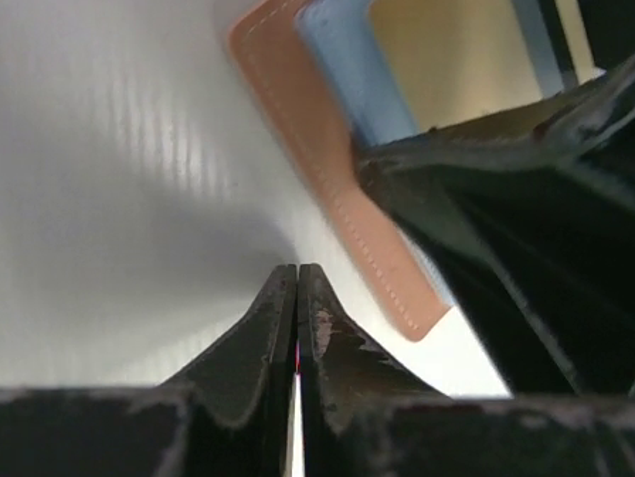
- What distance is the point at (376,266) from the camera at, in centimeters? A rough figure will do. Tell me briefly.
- In this image, the depth of the point at (376,266) is roughly 17 cm.
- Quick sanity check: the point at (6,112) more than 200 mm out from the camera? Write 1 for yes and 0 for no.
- 0
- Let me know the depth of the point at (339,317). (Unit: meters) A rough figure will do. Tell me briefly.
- The range from the camera to the point at (339,317) is 0.11 m.
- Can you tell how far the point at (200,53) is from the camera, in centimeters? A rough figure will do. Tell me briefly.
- From the lens, the point at (200,53) is about 13 cm away.
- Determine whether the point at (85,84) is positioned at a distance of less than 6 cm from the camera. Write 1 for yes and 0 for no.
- 0
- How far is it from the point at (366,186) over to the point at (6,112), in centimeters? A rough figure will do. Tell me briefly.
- Between the point at (366,186) and the point at (6,112), the distance is 8 cm.
